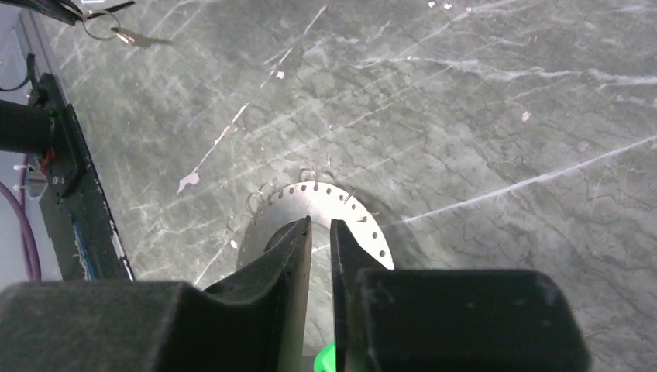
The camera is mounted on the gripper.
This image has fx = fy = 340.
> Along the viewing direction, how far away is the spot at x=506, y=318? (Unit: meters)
About 0.031 meters.
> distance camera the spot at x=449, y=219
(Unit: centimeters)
19.4 centimeters from the camera.
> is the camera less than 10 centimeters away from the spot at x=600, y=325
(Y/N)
N
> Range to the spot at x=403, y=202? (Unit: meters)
0.209 meters or so.
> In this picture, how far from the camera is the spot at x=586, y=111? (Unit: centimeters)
16.6 centimeters or so.
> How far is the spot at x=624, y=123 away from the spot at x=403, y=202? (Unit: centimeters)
Best guess: 11.5 centimeters.
